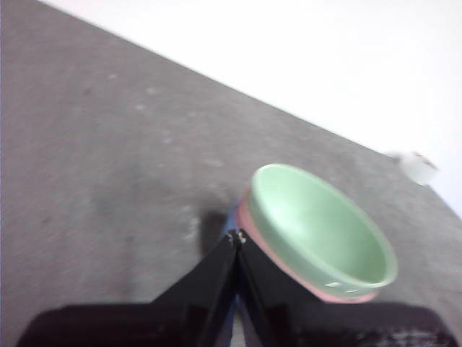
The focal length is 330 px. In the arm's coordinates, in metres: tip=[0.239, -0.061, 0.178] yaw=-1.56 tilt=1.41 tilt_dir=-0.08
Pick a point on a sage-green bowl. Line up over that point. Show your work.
Sage-green bowl: at (315, 229)
Going straight down, the gripper lands: below the picture
Error right in the picture ≈ 0.150 m
Error up in the picture ≈ 0.184 m
Picture right, in the arm's axes = (cos(yaw), sin(yaw)) = (cos(-1.56), sin(-1.56)) = (0.011, -1.000)
Picture up, in the arm's axes = (-sin(yaw), cos(yaw)) = (1.000, 0.011)
Move = error right · picture right + error up · picture up = 0.150 · (0.011, -1.000) + 0.184 · (1.000, 0.011) = (0.186, -0.148) m
Target = tip + move = (0.239, -0.061) + (0.186, -0.148) = (0.425, -0.209) m
Distance to move = √(0.186² + (-0.148)²) = 0.238 m
Lined up before the move (within 0.02 m)? 0.238 ≥ 0.02, so no
